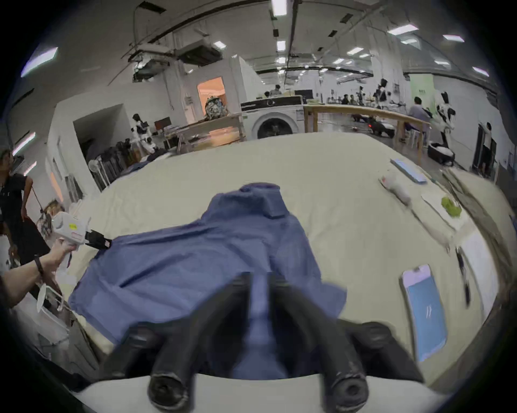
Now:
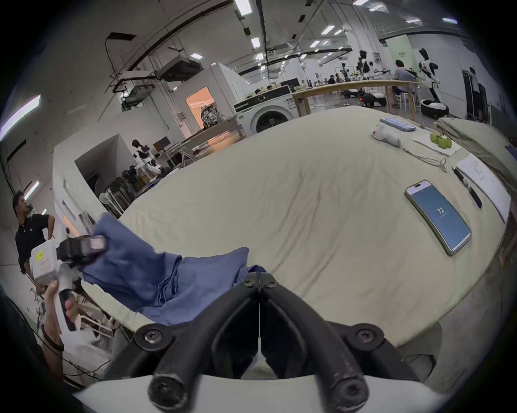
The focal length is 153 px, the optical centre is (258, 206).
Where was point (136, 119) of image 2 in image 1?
[144, 93]
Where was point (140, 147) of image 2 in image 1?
[139, 122]
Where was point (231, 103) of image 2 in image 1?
[241, 99]
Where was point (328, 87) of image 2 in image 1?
[340, 108]
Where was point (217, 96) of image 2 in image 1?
[229, 89]
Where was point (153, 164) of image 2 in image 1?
[149, 142]
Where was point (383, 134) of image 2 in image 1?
[393, 183]
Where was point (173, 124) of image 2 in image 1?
[178, 106]
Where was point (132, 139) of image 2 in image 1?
[133, 112]
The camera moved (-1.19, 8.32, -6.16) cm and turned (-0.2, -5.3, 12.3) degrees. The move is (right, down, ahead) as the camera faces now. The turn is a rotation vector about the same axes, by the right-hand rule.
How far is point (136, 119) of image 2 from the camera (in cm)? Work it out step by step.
Match in image 1: (144, 93)
Lens distortion: too large to triangulate
Estimated depth ≈ 390.7 cm
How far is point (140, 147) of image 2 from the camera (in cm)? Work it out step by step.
Match in image 1: (139, 122)
Lens distortion: too large to triangulate
Estimated depth ≈ 303.7 cm
